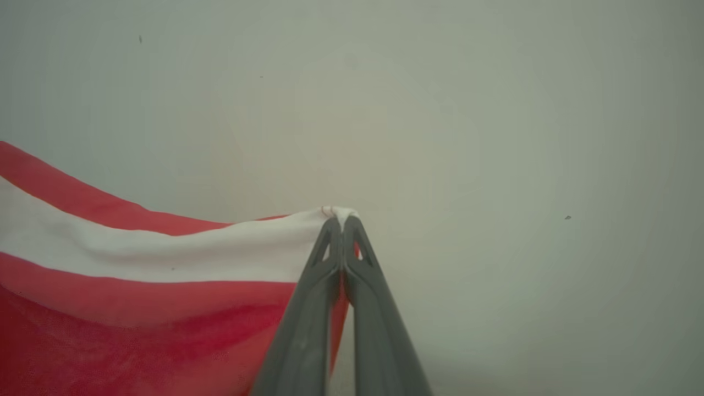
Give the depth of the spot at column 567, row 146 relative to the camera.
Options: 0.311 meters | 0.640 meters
0.311 meters
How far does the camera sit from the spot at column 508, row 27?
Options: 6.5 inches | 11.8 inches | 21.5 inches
11.8 inches
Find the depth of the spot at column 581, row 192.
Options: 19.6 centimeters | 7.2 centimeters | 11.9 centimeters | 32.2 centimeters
32.2 centimeters
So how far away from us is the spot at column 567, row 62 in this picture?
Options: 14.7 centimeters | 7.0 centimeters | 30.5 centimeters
30.5 centimeters
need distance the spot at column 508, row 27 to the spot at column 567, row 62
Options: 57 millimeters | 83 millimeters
83 millimeters
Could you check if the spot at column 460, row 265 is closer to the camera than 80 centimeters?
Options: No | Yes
Yes
